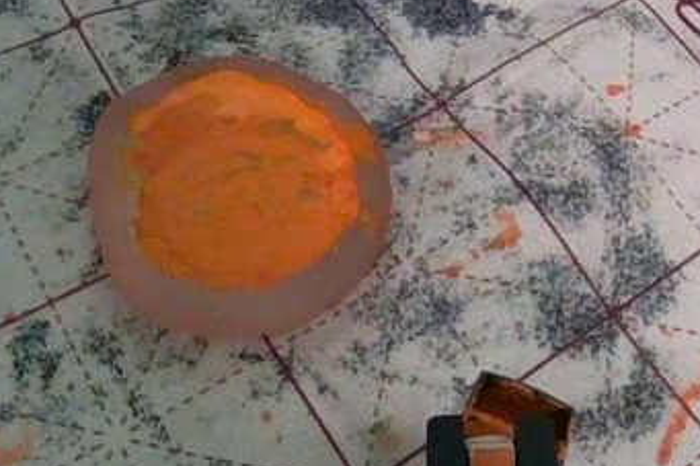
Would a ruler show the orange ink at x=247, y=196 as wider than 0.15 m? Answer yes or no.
No
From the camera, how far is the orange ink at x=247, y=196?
25.7 cm
